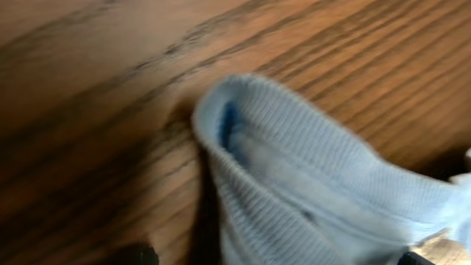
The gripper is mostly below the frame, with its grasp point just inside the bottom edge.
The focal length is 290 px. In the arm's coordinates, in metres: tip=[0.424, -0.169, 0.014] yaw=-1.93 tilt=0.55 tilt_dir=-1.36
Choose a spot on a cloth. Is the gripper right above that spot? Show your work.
Cloth: pixel (328, 211)
Where the gripper would land: (267, 253)
Offset right in the image ≈ 0.026 m
Offset up in the image ≈ 0.012 m
Image right, in the arm's axes = (cos(yaw), sin(yaw)) = (cos(-1.93), sin(-1.93)) = (-0.352, -0.936)
Image up, in the arm's axes = (-sin(yaw), cos(yaw)) = (0.936, -0.352)
Move = offset right × image right + offset up × image up = 0.026 × (-0.352, -0.936) + 0.012 × (0.936, -0.352) = (0.002, -0.029) m
Target = tip + move = (0.424, -0.169) + (0.002, -0.029) = (0.426, -0.198) m
Distance to move = √(0.002² + (-0.029)²) = 0.029 m
Lined up (within 0.02 m)? 0.029 ≥ 0.02, so no
